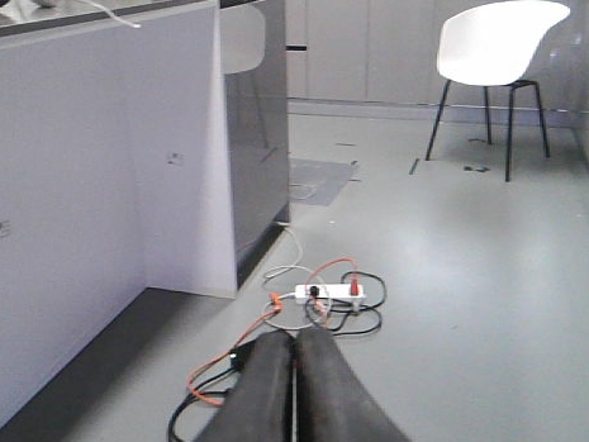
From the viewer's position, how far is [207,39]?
1670 mm

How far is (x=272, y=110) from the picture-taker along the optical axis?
2.186m

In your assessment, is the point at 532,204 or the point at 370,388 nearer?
the point at 370,388

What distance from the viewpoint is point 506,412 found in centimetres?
149.0

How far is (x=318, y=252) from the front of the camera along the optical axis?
2271 mm

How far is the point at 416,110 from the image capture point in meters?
4.019

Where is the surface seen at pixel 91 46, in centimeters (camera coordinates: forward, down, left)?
(161.2, -45.0, 52.1)

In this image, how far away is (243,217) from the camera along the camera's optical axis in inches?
78.30

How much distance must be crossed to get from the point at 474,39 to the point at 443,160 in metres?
0.614

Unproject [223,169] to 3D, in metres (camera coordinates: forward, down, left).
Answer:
(1.813, -0.150, 0.206)

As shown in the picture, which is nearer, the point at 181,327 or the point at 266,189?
the point at 181,327

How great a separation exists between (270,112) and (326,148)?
1.344 meters

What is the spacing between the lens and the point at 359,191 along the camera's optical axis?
285.0 cm

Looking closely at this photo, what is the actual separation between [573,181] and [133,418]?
7.617 ft

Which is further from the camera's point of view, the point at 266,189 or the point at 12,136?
the point at 266,189

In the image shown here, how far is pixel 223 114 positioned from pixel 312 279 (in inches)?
25.76

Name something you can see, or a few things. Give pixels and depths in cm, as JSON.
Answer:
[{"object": "white chair", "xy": [497, 46], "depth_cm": 300.2}, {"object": "grey island counter", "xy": [66, 190], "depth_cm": 156.9}]

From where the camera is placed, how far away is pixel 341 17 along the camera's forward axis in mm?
3962
